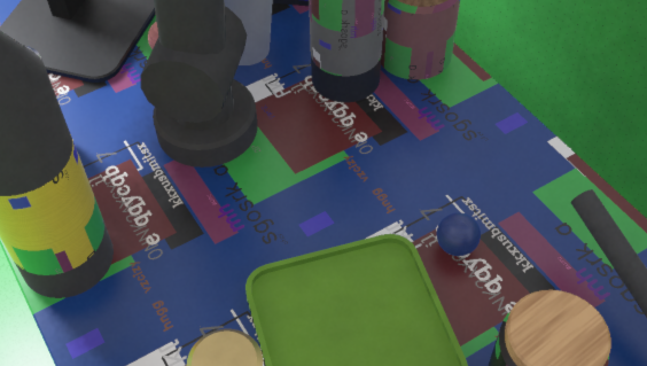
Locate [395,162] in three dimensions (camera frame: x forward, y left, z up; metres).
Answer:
(0.845, -0.073, 0.021)

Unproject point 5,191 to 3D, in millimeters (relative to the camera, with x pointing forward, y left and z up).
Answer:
(623, 244, -6)

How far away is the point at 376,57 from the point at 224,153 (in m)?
0.190

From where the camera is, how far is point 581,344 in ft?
1.981

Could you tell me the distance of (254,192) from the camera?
32.41 inches

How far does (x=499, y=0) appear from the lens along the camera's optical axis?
132.1cm

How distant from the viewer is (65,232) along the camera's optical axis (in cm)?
68.5

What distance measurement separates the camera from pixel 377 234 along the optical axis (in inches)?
31.09

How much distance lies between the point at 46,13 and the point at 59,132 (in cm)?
41.6

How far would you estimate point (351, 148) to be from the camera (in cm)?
85.7

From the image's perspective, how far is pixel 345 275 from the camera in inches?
29.84

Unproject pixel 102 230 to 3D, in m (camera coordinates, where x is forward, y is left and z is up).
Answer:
(0.742, 0.201, -0.043)

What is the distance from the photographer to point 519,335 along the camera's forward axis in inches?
23.96

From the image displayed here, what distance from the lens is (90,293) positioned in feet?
2.469
